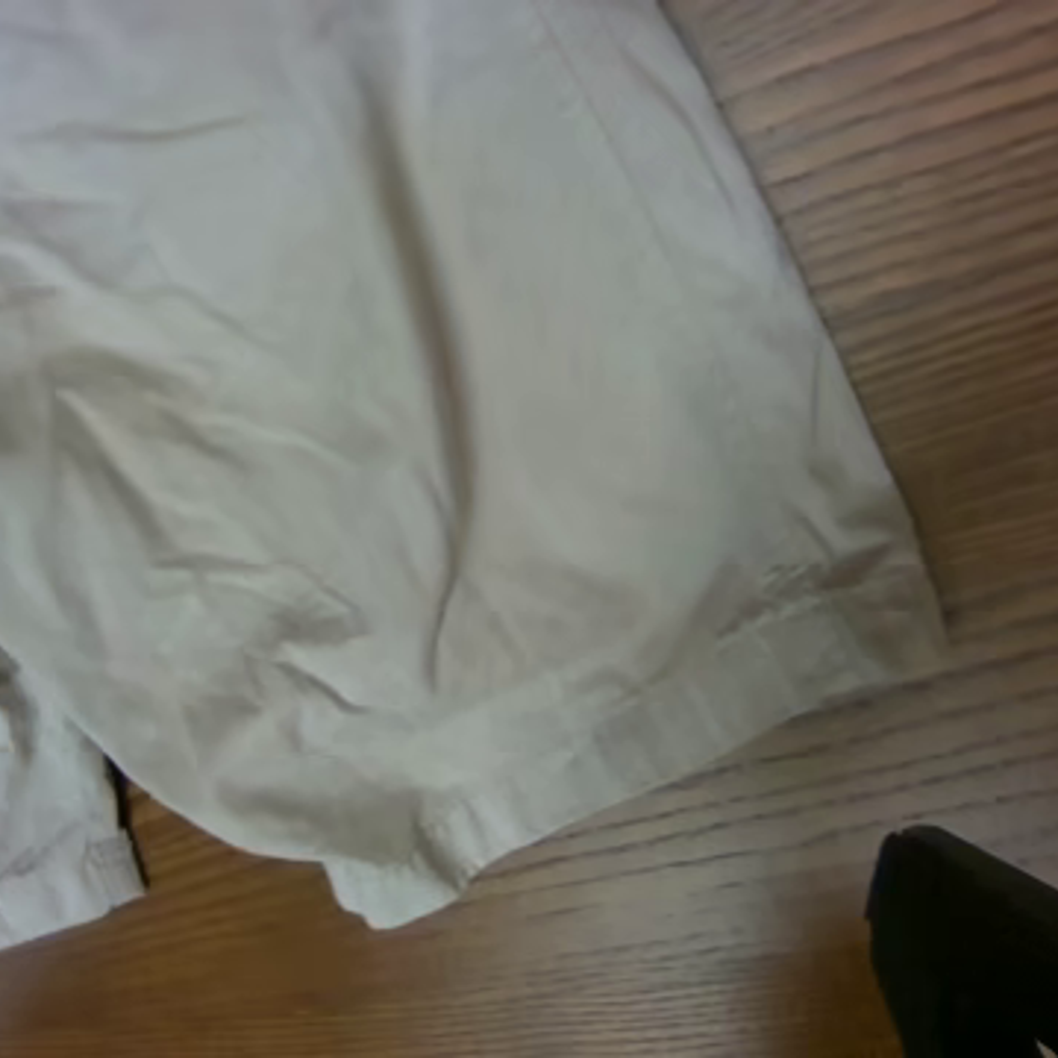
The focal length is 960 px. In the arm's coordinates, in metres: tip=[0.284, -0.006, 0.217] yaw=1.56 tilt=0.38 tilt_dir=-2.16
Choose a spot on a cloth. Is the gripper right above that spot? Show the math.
Cloth: at (207, 351)
Going straight down, the gripper lands at: (650, 485)
Error right in the picture ~ -0.162 m
Error up in the picture ~ 0.039 m
Picture right, in the arm's axes = (cos(yaw), sin(yaw)) = (cos(1.56), sin(1.56)) = (0.011, 1.000)
Picture up, in the arm's axes = (-sin(yaw), cos(yaw)) = (-1.000, 0.011)
Move = error right * picture right + error up * picture up = -0.162 * (0.011, 1.000) + 0.039 * (-1.000, 0.011) = (-0.041, -0.162) m
Target = tip + move = (0.284, -0.006) + (-0.041, -0.162) = (0.243, -0.168) m
Distance to move = sqrt((-0.041)**2 + (-0.162)**2) = 0.167 m
Lined up (within 0.02 m)? 0.167 >= 0.02, so no
